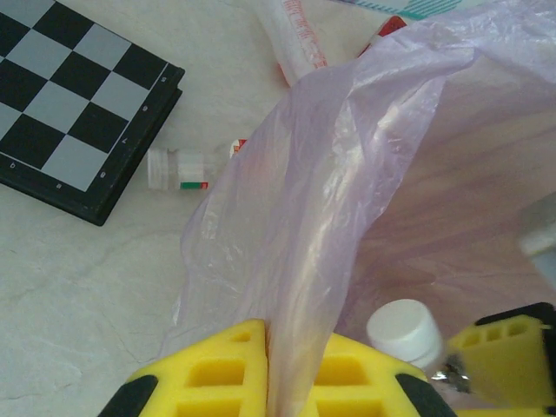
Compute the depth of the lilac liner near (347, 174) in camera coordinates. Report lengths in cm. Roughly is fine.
about 7 cm

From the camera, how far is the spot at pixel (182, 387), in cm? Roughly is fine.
about 6 cm

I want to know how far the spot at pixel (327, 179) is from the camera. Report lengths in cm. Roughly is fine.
about 7 cm

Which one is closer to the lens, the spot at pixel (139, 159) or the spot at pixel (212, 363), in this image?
the spot at pixel (212, 363)

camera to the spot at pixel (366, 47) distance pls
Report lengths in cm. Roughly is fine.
about 45 cm

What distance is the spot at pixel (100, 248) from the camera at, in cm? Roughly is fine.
about 33 cm

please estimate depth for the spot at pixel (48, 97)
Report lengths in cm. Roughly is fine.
about 31 cm

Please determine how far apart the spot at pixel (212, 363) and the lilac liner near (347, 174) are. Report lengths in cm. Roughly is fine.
about 5 cm

